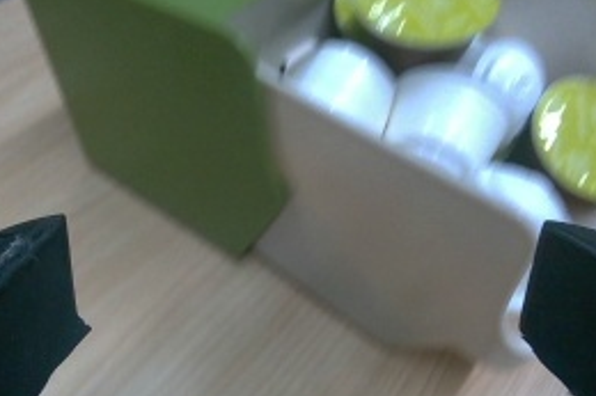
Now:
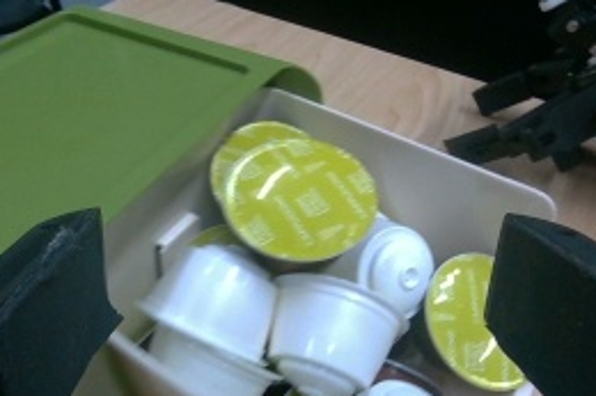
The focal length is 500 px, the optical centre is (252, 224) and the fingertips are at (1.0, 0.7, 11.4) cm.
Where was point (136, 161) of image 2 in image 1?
out of view
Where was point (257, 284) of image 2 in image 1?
[380, 77]
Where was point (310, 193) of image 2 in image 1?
out of view
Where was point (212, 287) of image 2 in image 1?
[339, 74]
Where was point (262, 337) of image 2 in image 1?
[382, 122]
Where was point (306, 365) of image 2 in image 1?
[421, 144]
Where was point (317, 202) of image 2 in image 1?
[443, 1]
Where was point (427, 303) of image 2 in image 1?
[536, 114]
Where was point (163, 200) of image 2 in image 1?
[292, 17]
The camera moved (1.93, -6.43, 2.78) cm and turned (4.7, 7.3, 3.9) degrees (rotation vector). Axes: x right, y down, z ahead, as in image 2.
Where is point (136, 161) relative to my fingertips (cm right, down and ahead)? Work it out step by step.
Same point in image 1: out of view, so can't triangulate
Depth ≈ 17.0 cm
Right of the camera = (x − centre x) × depth ÷ focal length = (136 − 252) × 17.0 ÷ 500 = -3.9 cm
Down from the camera = (y − centre y) × depth ÷ focal length = (161 − 224) × 17.0 ÷ 500 = -2.1 cm
Offset = (right, down, depth) − fingertips = (-3.9, -2.1, 17.0) − (1.0, 0.7, 11.4) = (-4.9, -2.8, 5.6) cm
If I closed now, would that point be between the fingertips? no
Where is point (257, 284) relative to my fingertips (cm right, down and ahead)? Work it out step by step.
Same point in image 1: (380, 77)
Lens distortion: small
Corrected for the turn = (380, 77) rotated by (-4.7, -7.3, -3.9) degrees = (304, 118)
Parallax in y = 118 − 284 = -166 px
Pixels from centre = 118 − 224 = -106 px
Depth = (focal length × move down − pixels from centre × move ahead) ÷ parallax = (500 × (-6.43) − (-106) × 2.78) ÷ (-166) = (-3215 − (-294.68)) ÷ (-166) = -2920.32 ÷ (-166) = 17.6 cm
Right of the camera = (x − centre x) × depth ÷ focal length = (257 − 252) × 17.6 ÷ 500 = 0.2 cm
Down from the camera = (y − centre y) × depth ÷ focal length = (284 − 224) × 17.6 ÷ 500 = 2.1 cm
Offset = (right, down, depth) − fingertips = (0.2, 2.1, 17.6) − (1.0, 0.7, 11.4) = (-0.8, 1.4, 6.2) cm
If I closed now, would that point be between the fingertips? no
